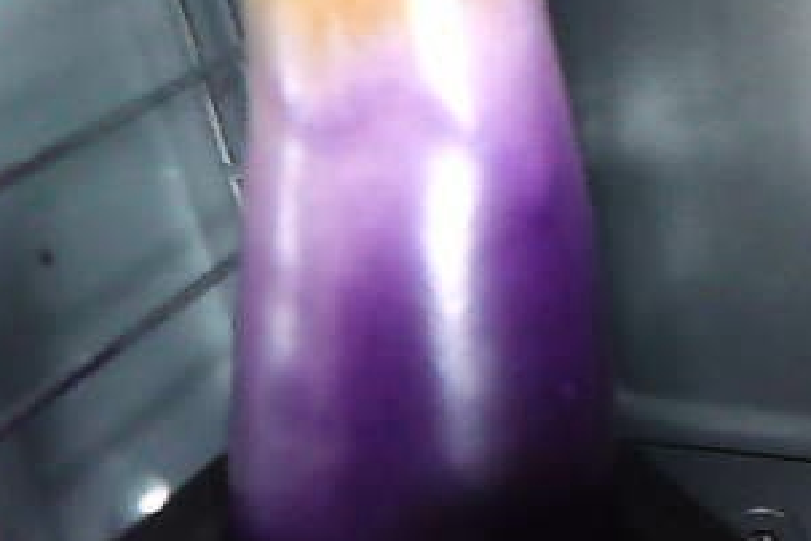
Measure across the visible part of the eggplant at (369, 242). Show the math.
True span ~ 2.8 cm
Opposite edges: (244, 242), (592, 242)
Apparent span = 592 - 244 = 348 px
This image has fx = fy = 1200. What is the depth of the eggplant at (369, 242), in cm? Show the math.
Depth = focal length * true span / apparent span = 1200 * 2.8 / 348 = 9.7 cm
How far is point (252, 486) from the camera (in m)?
0.095
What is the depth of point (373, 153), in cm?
9.2
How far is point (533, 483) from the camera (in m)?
0.093
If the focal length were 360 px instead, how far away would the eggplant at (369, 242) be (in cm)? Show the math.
Depth = focal length * true span / apparent span = 360 * 2.8 / 348 = 2.9 cm
